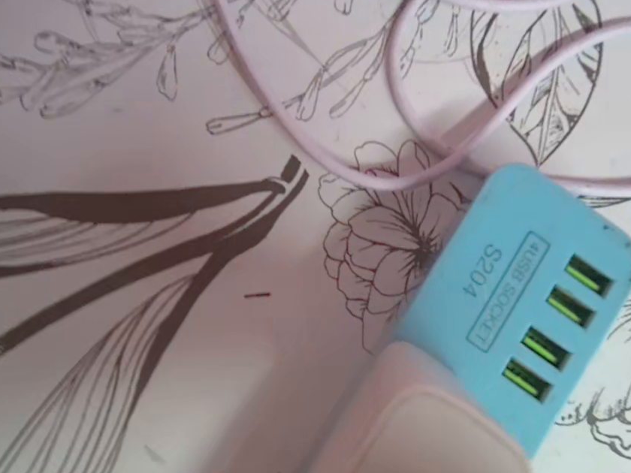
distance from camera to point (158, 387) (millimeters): 170
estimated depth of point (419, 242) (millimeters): 163
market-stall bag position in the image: no market-stall bag in view
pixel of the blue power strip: (508, 257)
